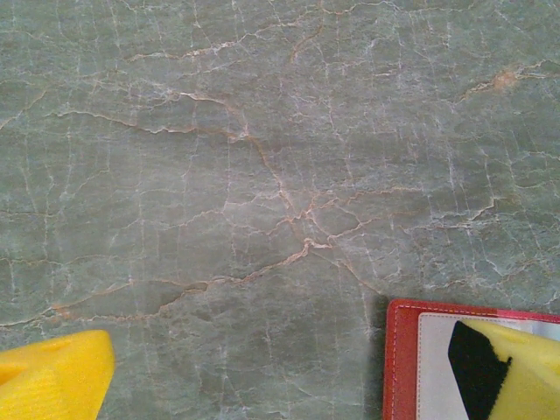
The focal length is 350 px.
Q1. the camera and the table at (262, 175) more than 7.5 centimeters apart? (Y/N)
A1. Y

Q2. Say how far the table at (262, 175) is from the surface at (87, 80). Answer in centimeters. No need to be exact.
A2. 11 centimeters

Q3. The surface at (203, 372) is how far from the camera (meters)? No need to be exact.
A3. 0.16 meters

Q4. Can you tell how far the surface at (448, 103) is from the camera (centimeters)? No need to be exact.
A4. 19 centimeters

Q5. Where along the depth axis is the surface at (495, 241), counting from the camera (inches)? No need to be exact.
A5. 7 inches

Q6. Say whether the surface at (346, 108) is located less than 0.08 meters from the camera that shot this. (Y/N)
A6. N

